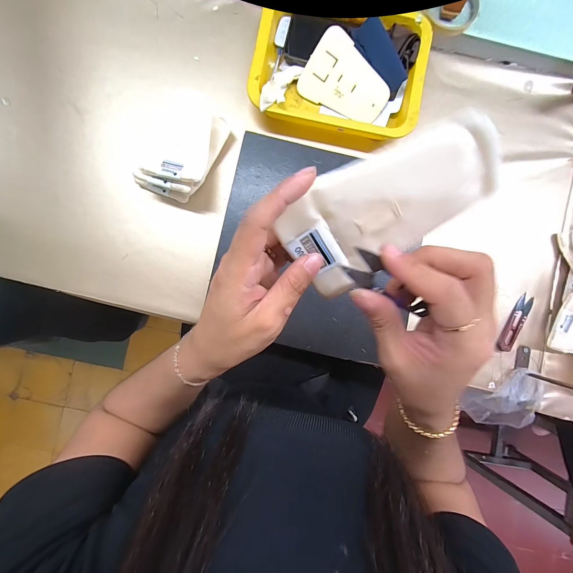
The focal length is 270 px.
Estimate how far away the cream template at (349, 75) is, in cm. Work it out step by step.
Opposite edges: (310, 56), (387, 103)
Physical size ≈ 14.2 cm
Apparent size = √((387 − 310)² + (103 − 56)²) = 90 px
Depth = focal length × physical size ÷ apparent size = 270 × 14.2 ÷ 90 = 42.6 cm
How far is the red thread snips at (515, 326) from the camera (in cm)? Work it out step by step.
Opposite edges: (526, 295), (498, 351)
Physical size ≈ 10.1 cm
Apparent size = √((526 − 498)² + (351 − 295)²) = 63 px
Depth = focal length × physical size ÷ apparent size = 270 × 10.1 ÷ 63 = 43.3 cm
